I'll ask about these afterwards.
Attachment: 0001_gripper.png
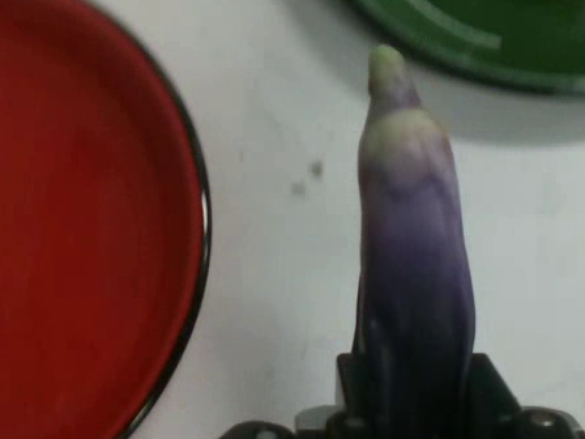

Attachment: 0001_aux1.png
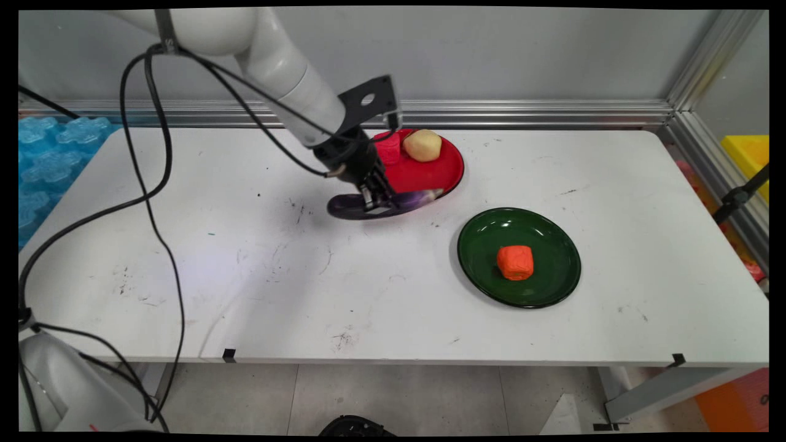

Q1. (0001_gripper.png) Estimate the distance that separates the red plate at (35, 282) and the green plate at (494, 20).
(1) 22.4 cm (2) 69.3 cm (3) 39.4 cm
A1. 1

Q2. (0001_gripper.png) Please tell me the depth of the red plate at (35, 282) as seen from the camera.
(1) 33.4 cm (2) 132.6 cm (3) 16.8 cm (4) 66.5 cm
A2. 1

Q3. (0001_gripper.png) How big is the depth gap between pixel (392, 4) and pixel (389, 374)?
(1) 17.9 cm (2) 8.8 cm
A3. 1

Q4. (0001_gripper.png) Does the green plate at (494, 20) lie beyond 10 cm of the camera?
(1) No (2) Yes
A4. 2

